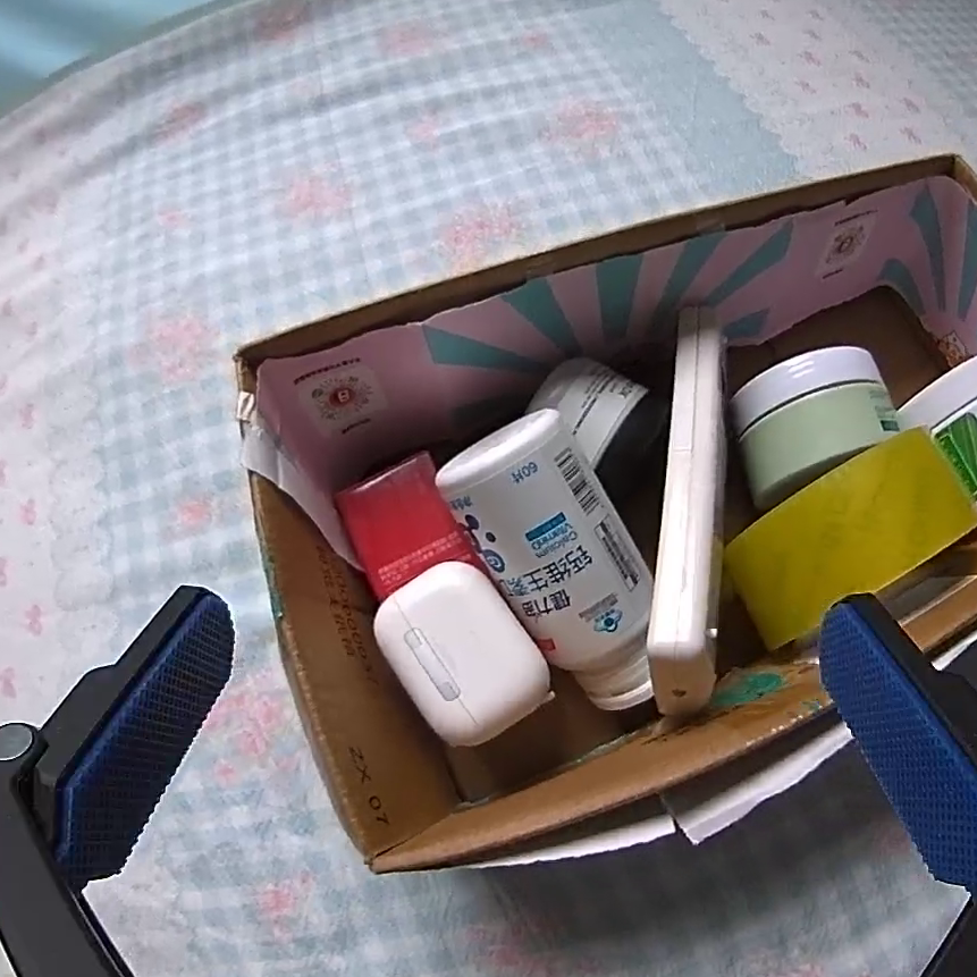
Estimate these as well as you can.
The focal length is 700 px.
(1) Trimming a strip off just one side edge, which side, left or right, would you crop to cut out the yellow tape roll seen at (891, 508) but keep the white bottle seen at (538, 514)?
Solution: Right.
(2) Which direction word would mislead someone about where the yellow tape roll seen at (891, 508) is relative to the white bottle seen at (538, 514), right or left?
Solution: Left.
